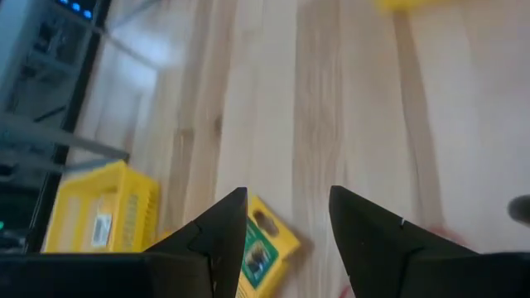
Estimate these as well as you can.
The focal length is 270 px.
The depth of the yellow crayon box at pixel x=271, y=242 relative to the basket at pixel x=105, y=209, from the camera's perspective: closer.
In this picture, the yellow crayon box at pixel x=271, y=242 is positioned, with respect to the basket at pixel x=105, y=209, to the right.
